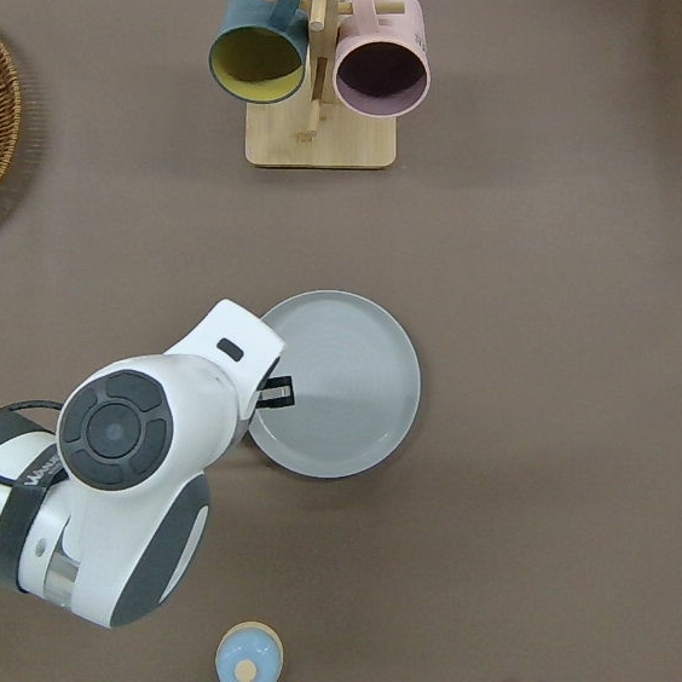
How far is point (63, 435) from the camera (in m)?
0.498
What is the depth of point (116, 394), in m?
0.502
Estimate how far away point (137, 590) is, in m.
0.523
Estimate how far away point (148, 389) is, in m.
0.505
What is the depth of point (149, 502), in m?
0.510
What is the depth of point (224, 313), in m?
0.653
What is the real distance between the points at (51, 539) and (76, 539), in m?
0.022
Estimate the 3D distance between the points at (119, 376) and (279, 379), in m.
0.264
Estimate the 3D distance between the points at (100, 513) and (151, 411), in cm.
6.8
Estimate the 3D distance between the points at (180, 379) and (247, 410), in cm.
11.8
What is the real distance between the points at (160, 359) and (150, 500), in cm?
8.7
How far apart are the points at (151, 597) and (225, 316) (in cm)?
20.9
